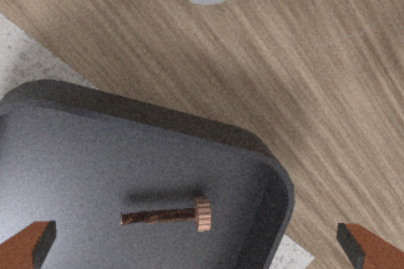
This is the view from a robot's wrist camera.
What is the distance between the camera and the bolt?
About 178 mm.
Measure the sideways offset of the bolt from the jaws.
4 mm left.
